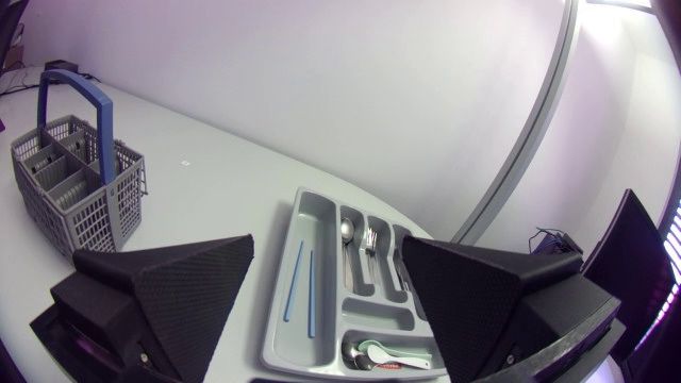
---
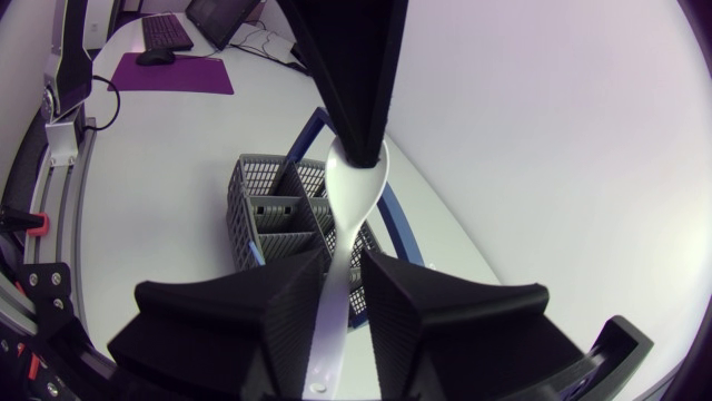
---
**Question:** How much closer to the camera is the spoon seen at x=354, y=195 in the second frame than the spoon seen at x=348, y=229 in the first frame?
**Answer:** 39.6 centimeters

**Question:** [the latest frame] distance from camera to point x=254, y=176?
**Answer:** ~32.5 centimeters

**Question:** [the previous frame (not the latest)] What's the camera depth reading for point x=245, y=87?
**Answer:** ~68.0 centimeters

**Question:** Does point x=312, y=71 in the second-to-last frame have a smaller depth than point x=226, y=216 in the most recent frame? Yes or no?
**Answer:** No

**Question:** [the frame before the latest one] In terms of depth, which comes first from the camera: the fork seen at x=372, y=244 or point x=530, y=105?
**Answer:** The fork seen at x=372, y=244

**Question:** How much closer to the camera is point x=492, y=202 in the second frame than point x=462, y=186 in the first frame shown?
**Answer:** 17.0 centimeters

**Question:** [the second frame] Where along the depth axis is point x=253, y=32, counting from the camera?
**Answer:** ~106.8 centimeters

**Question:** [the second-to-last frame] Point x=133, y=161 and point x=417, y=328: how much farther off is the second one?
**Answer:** ~5.2 centimeters

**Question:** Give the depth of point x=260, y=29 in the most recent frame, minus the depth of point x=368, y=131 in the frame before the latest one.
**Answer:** 43.9 centimeters

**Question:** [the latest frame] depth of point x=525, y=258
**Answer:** ~58.5 centimeters

